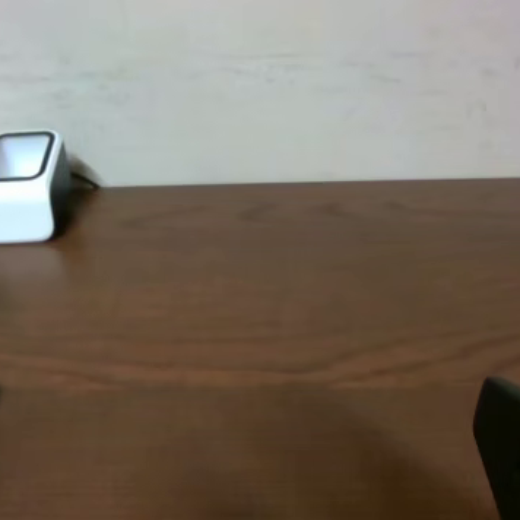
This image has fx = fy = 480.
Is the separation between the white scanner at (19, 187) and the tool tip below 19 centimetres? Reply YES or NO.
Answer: NO
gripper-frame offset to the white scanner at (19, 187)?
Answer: left by 20.6 centimetres, down by 6.2 centimetres, forward by 38.0 centimetres
